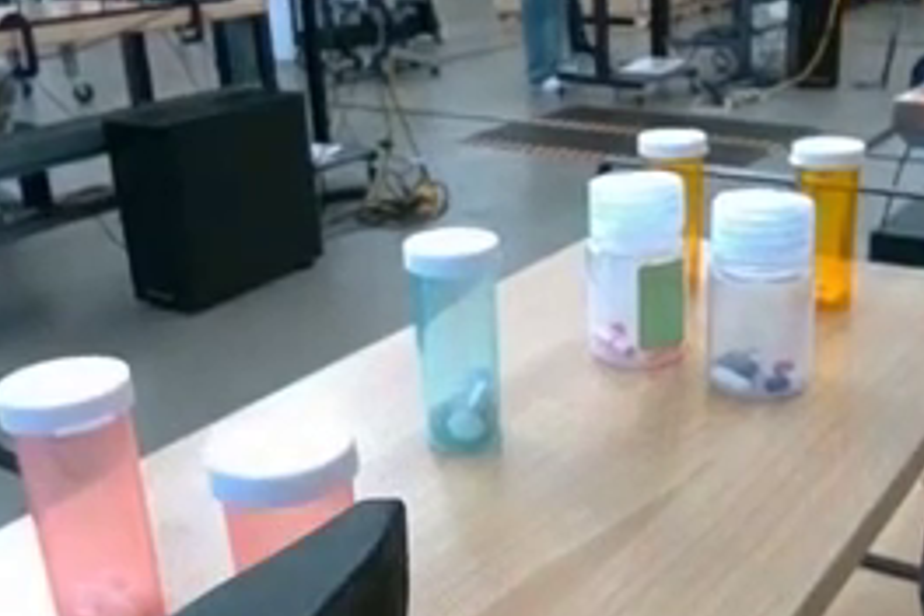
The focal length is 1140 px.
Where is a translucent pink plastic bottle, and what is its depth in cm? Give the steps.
Pixel: (278, 460)
Edges: (221, 500), (354, 470)
Span in pixels = √((354 − 221)² + (500 − 470)²) = 136 px
True span ≈ 2.5 cm
Distance from the camera = focal length × true span ÷ span in pixels = 1140 × 2.5 ÷ 136 = 21.0 cm
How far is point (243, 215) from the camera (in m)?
3.388
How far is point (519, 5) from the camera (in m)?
5.881
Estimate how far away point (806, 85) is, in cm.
556.8
